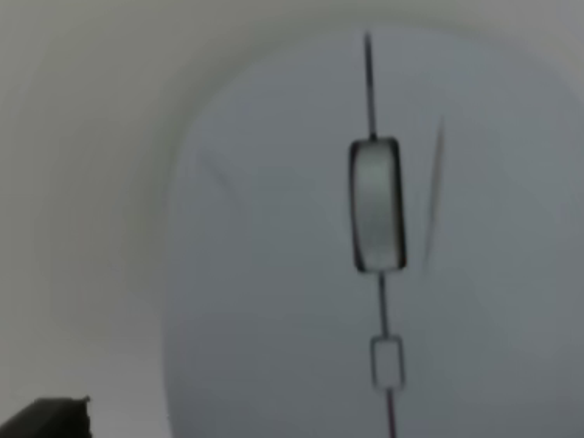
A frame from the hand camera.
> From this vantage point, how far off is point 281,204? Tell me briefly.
0.119 m or so.
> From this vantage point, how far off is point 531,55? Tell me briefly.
0.124 m or so.
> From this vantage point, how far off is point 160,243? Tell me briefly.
0.135 m or so.
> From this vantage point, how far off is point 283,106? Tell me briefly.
0.119 m or so.
